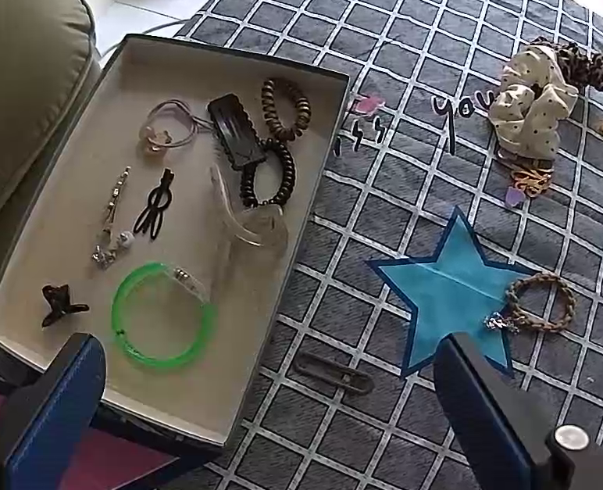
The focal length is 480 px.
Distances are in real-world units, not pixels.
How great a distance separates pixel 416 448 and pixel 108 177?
0.321 m

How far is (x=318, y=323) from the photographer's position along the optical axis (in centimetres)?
34.1

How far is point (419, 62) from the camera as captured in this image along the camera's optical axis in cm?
41.5

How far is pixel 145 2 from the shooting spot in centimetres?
118.2

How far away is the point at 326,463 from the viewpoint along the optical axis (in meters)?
0.309

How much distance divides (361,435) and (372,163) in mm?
208

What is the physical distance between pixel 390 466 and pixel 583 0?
1.519 metres

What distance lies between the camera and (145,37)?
38.8cm

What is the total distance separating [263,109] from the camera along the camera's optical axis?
1.249 ft

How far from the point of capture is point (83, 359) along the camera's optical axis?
10.4cm

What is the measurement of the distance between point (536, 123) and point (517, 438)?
335 mm

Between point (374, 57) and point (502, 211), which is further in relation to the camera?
point (374, 57)

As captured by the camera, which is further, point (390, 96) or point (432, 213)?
point (390, 96)

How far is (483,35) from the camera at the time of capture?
43.0 centimetres

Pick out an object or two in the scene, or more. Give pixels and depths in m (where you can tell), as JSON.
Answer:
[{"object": "shallow grey tray", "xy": [62, 227], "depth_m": 0.360}, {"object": "braided bracelet", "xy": [539, 303]}, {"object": "brown hair clip", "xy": [333, 372], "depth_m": 0.329}, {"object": "green bangle", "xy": [164, 315]}]

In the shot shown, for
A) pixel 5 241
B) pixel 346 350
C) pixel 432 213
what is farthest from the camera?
pixel 5 241

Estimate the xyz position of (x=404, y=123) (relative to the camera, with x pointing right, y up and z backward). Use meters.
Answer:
(0.088, 0.102, -0.394)

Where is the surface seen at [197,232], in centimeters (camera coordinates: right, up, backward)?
(-7.9, 0.9, -35.9)
